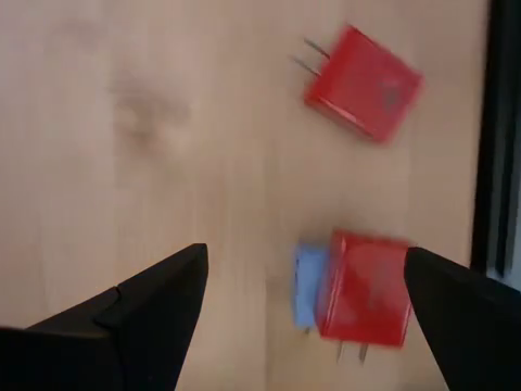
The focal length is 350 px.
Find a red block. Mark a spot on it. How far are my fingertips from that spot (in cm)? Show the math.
Where the fingertips would meet: at (305, 260), depth ≈ 11.0 cm
Red block: at (364, 305), depth ≈ 18.4 cm
Forward = object depth - fingertip depth = 18.4 - 11.0 = 7.4 cm
Right of the fingertips ≈ 3.8 cm
Down from the fingertips ≈ 3.7 cm
Straight-line distance = √(forward² + right² + down²) = √(7.4² + 3.8² + 3.7²) = 9.1 cm
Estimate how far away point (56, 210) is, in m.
0.216
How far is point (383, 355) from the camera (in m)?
0.246
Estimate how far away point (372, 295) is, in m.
0.184
